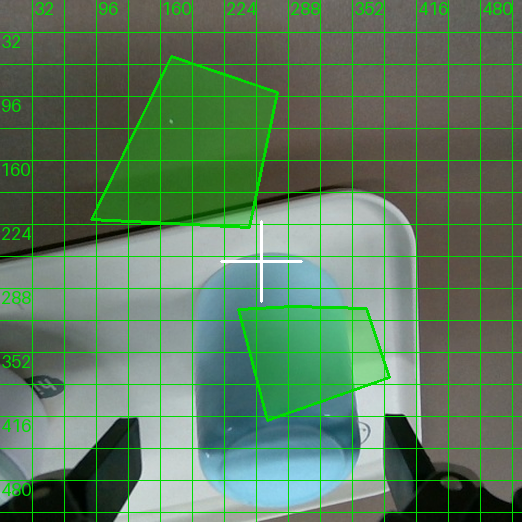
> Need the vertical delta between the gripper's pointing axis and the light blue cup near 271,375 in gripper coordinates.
2.7 centimetres up
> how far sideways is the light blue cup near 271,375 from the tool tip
0.4 centimetres to the right
